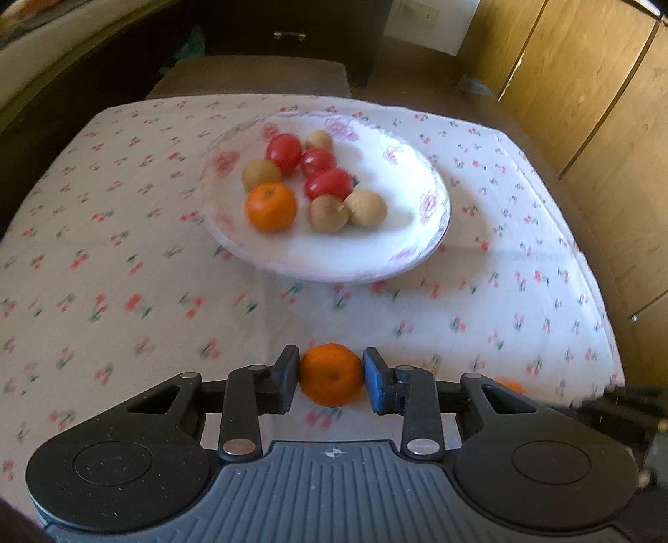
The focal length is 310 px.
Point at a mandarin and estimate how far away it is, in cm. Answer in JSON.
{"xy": [331, 375], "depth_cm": 13.8}
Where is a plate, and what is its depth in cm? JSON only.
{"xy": [430, 234], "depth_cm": 20.3}
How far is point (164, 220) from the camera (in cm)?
20.6
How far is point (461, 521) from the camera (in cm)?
3.8
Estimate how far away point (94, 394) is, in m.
0.14
